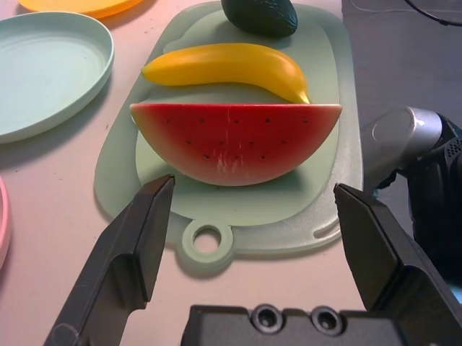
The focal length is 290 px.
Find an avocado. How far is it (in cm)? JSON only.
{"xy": [270, 18], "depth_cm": 30.0}
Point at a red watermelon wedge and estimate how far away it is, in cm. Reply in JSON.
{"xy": [221, 144], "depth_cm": 18.2}
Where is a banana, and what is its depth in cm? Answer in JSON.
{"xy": [258, 65], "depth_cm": 25.2}
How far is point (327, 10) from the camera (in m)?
0.347
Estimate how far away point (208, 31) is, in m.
0.335
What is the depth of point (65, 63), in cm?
31.6
